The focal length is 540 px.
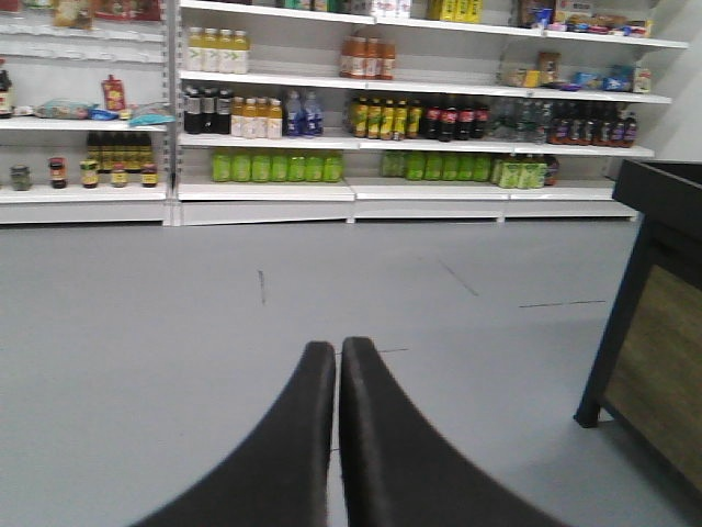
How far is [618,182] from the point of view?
1.324m

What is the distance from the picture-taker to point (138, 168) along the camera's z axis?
2728mm

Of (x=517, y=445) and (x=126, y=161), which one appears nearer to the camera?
(x=517, y=445)

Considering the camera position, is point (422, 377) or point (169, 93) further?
point (169, 93)

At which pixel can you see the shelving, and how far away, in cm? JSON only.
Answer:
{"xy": [263, 192], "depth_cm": 275.7}

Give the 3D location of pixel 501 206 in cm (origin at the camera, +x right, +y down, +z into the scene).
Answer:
(92.8, -18.6, 305.6)

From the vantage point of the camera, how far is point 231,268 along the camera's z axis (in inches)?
89.43

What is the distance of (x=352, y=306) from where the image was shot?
2.056m

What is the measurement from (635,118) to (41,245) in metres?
3.400

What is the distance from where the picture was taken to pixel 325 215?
282.9 cm

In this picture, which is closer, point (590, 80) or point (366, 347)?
point (366, 347)

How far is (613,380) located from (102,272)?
1.810 metres

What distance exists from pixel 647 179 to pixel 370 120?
1763 millimetres

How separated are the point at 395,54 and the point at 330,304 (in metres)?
1.580

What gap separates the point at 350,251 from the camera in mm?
2523

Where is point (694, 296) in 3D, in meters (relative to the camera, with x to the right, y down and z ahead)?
(0.786, 0.125, 1.201)

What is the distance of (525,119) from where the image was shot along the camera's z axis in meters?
3.099

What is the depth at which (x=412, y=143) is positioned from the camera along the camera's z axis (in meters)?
2.871
